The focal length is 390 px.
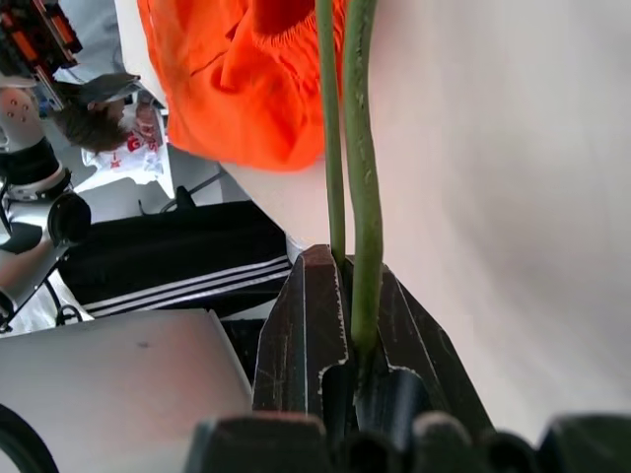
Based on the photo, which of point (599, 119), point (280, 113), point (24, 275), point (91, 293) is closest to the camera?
point (599, 119)

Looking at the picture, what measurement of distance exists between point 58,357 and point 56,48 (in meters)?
0.236

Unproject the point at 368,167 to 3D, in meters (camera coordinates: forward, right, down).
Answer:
(0.061, 0.009, -0.011)

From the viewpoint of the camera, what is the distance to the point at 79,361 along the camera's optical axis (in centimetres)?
28.6

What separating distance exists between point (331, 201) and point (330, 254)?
14 mm

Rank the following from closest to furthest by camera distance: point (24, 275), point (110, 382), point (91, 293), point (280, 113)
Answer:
point (280, 113) < point (110, 382) < point (24, 275) < point (91, 293)

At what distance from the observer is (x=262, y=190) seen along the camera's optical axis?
257 mm

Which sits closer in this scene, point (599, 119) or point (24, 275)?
point (599, 119)

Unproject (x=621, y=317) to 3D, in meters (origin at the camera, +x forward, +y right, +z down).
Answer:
(0.088, 0.072, 0.019)

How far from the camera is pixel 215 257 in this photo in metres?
0.910

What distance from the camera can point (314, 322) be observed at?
2.53 inches

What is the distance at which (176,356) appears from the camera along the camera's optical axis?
0.300 m

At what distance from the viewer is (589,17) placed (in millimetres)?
81

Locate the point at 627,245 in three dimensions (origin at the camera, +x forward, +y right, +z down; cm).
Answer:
(8.5, 7.0, 0.2)

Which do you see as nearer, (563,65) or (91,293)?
(563,65)

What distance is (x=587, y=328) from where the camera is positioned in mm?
95

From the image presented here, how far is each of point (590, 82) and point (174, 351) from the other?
0.304m

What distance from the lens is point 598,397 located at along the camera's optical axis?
0.316 feet

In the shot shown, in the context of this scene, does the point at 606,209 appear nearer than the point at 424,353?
No

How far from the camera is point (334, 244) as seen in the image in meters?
0.094

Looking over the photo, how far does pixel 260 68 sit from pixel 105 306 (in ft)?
2.458

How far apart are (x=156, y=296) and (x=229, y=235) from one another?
223 mm
